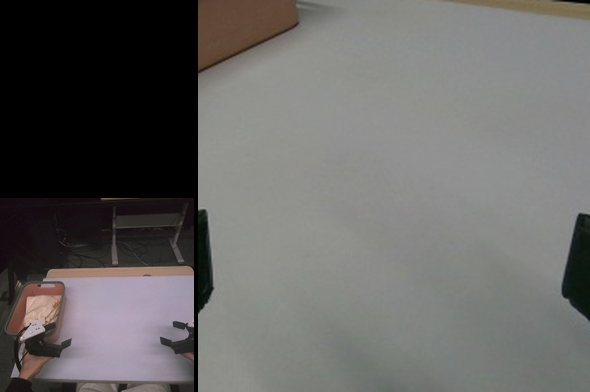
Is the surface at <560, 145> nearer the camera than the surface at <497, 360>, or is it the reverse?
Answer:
The surface at <497, 360>.
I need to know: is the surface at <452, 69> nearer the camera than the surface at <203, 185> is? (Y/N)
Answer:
N.
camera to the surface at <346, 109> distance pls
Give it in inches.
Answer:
About 12.0 inches.
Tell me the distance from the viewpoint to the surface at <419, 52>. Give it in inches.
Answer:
About 14.4 inches.
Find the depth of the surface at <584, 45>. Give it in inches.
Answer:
About 13.3 inches.
